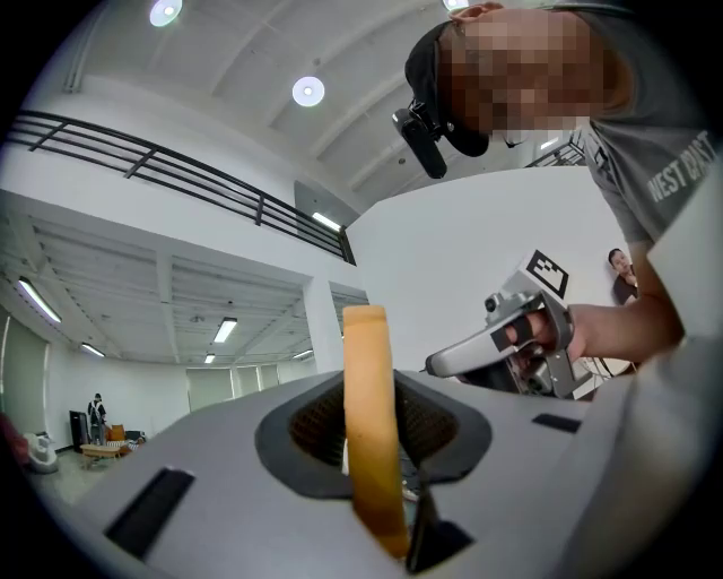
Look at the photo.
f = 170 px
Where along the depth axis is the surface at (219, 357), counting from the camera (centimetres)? 421.9 cm
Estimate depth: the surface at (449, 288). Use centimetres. 189.7 cm
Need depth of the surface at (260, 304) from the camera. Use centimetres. 245.1 cm
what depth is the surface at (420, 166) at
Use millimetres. 4700 mm
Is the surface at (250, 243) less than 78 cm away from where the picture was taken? no
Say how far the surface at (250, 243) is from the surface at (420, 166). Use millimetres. 5648 mm
